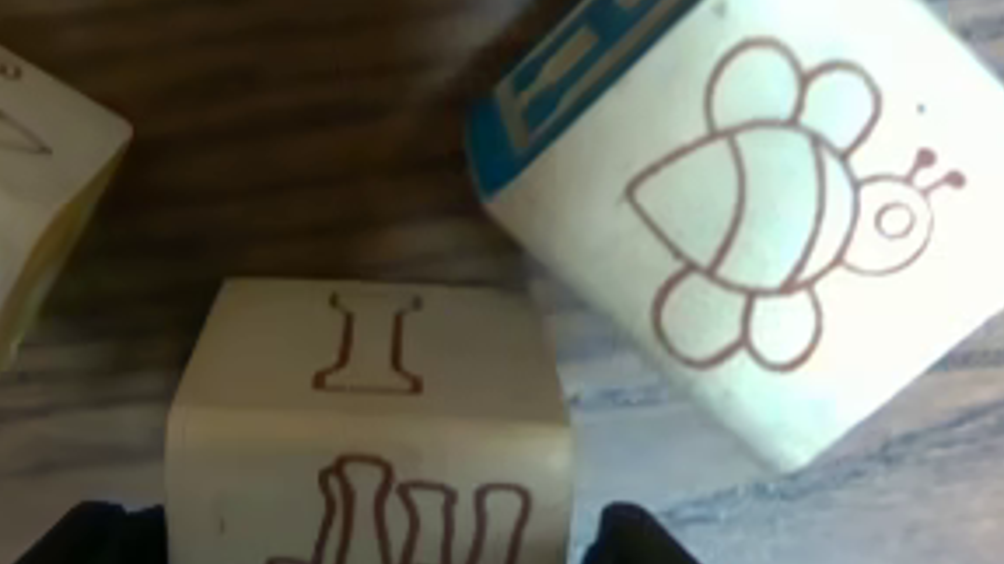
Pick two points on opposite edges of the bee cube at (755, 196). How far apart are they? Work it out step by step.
Real span ≈ 2.9 cm
Edges: (626, 333), (932, 11)
Span in the image = √((932 - 626)² + (333 - 11)²) = 444 px
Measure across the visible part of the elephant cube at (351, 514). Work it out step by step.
Real span ≈ 3.1 cm
Edges: (166, 507), (568, 524)
Span in the image = √((568 - 166)² + (524 - 507)²) = 402 px
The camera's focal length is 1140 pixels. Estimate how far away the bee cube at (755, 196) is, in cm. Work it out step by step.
Distance = focal length × real span / span in the image = 1140 × 2.9 / 444 = 7.4 cm
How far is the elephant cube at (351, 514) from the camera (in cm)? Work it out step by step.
Distance = focal length × real span / span in the image = 1140 × 3.1 / 402 = 8.8 cm
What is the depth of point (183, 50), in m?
0.11
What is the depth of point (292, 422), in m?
0.09
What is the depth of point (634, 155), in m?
0.08
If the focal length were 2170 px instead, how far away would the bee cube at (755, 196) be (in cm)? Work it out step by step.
Distance = focal length × real span / span in the image = 2170 × 2.9 / 444 = 14.2 cm
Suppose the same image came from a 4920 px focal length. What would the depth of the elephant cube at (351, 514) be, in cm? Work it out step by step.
Distance = focal length × real span / span in the image = 4920 × 3.1 / 402 = 37.9 cm
